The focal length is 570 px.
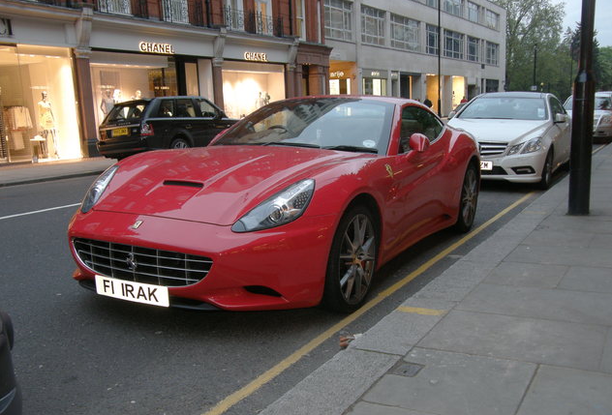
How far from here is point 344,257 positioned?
12.2ft

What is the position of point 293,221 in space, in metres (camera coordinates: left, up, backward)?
(0.07, -0.08, -3.36)

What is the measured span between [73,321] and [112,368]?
2.65 feet

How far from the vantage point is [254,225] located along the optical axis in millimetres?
3286

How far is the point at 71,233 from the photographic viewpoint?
3634mm

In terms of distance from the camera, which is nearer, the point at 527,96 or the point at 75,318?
the point at 75,318

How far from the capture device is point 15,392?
1883 mm

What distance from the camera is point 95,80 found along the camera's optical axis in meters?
20.2

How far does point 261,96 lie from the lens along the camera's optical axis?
29202 mm

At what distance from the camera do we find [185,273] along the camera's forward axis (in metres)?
3.24

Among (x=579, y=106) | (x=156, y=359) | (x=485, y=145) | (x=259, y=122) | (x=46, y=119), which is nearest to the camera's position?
(x=156, y=359)

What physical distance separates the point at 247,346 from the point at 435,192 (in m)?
2.56

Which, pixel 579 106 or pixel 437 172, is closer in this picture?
pixel 437 172

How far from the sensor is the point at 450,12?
5562cm

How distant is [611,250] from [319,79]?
29493 millimetres

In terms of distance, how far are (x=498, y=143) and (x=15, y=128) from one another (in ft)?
49.9

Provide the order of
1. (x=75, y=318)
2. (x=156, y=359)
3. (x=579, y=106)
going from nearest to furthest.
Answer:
(x=156, y=359)
(x=75, y=318)
(x=579, y=106)

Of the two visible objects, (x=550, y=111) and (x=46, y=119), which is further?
(x=46, y=119)

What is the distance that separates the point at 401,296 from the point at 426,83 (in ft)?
163

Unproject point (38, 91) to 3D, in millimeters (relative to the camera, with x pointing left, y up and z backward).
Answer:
(8769, 3805, -18543)

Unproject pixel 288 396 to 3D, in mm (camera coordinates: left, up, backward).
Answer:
(83, -872, -2614)

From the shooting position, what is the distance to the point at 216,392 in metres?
2.84

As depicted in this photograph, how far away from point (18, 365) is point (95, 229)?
34.1 inches
